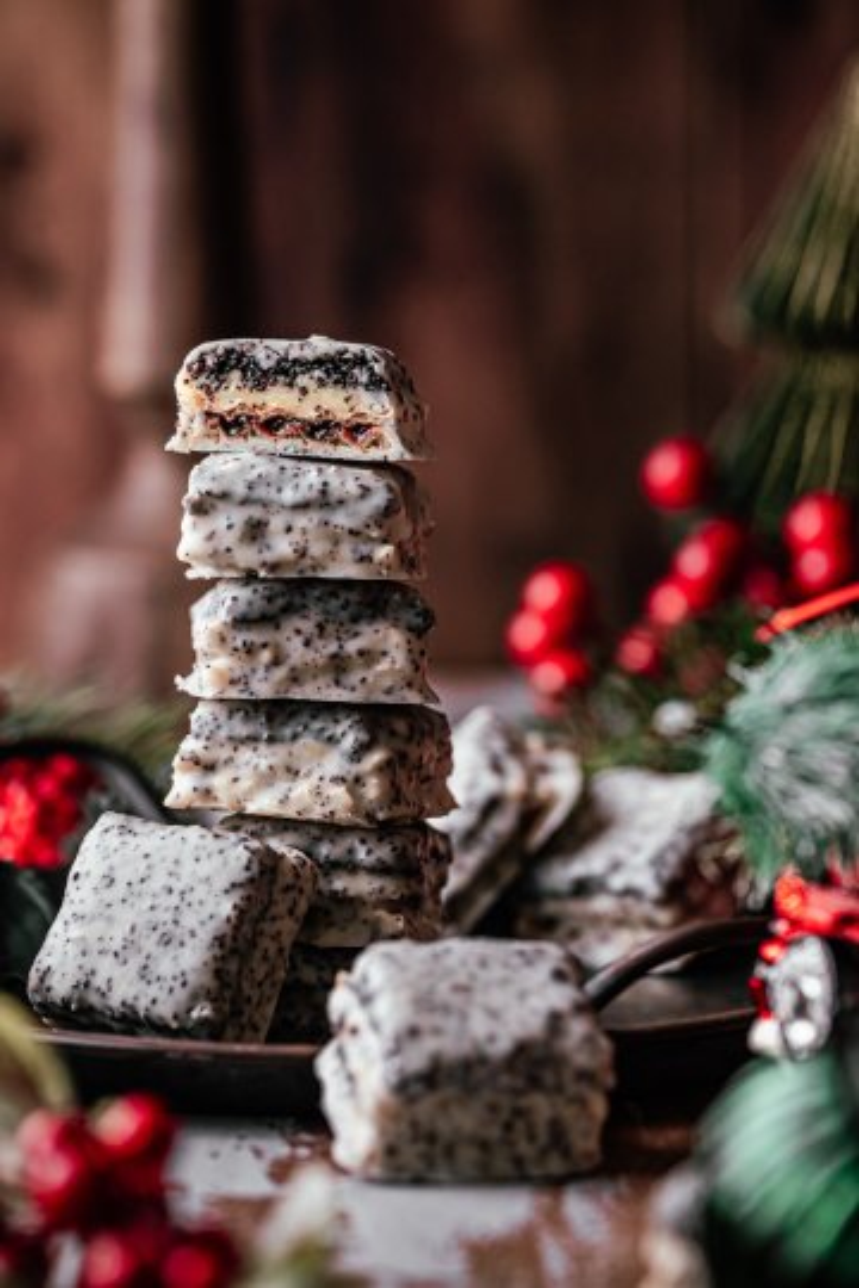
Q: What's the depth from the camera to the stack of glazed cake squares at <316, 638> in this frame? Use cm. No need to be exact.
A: 49 cm
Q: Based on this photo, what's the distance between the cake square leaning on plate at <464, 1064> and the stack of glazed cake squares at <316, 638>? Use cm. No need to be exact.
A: 9 cm
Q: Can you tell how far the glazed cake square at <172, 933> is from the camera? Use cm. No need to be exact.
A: 47 cm
